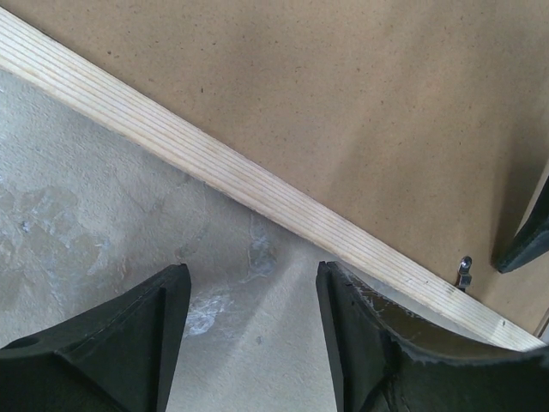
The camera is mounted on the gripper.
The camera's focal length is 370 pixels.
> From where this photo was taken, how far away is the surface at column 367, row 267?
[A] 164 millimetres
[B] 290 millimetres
A
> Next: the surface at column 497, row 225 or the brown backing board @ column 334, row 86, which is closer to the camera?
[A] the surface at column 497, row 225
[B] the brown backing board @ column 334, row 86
B
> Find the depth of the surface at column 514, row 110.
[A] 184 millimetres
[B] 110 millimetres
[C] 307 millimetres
A
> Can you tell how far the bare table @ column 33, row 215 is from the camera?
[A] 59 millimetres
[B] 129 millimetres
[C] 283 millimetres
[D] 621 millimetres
B
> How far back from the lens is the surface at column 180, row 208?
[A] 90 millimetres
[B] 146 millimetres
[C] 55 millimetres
B
